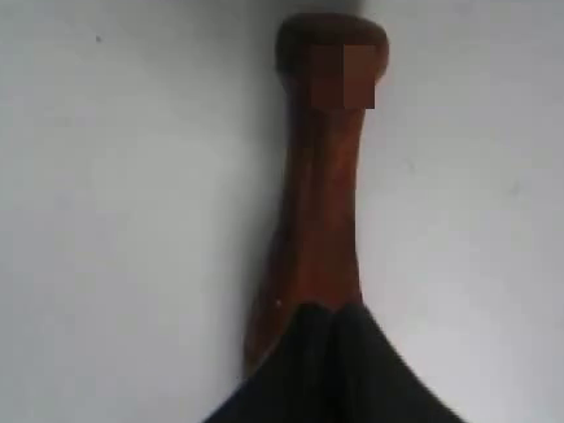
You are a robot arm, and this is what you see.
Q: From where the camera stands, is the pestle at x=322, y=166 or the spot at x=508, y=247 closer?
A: the pestle at x=322, y=166
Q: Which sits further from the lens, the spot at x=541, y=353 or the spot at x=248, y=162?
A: the spot at x=541, y=353
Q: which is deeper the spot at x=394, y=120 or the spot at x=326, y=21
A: the spot at x=394, y=120
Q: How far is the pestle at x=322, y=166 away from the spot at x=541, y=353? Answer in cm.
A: 9.3 cm
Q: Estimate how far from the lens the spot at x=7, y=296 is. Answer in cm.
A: 17.0 cm
